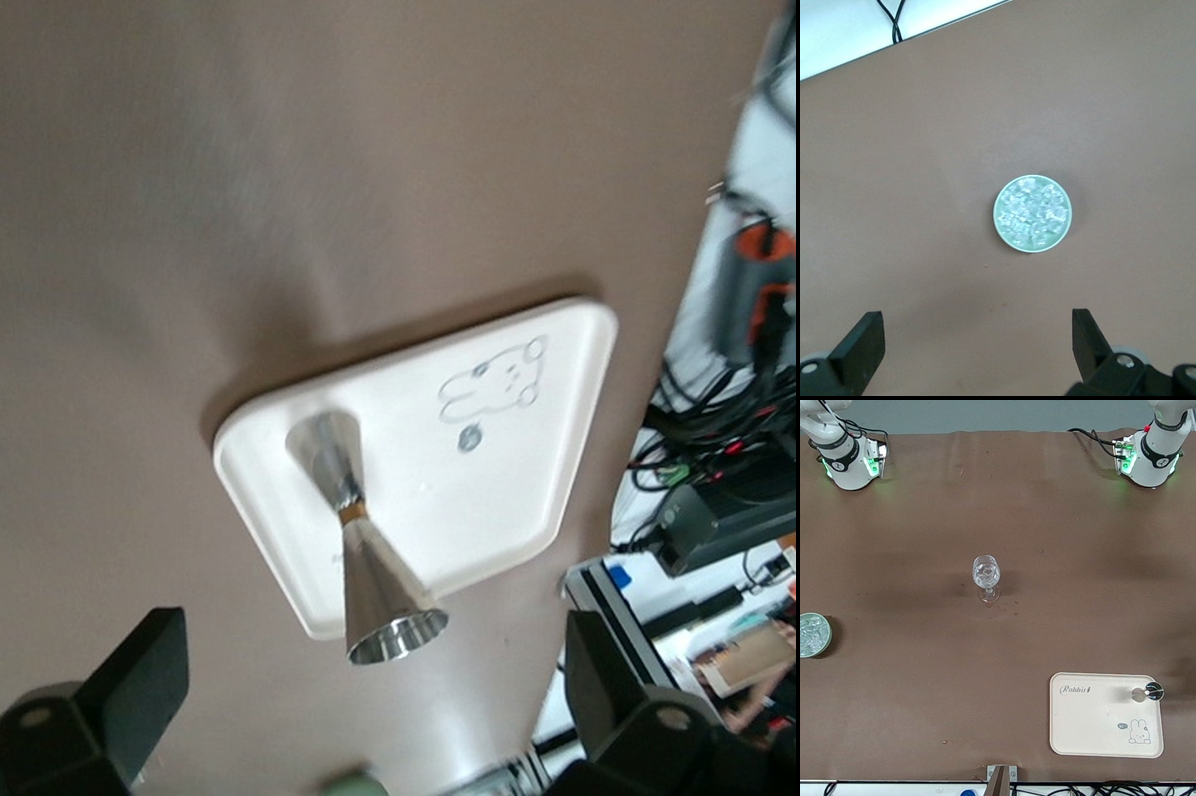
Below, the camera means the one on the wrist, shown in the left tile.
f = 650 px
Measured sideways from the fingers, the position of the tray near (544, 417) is 9.2 centimetres right.
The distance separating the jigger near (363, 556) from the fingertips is 12.1 centimetres.
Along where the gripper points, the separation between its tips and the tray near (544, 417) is 25.2 centimetres.
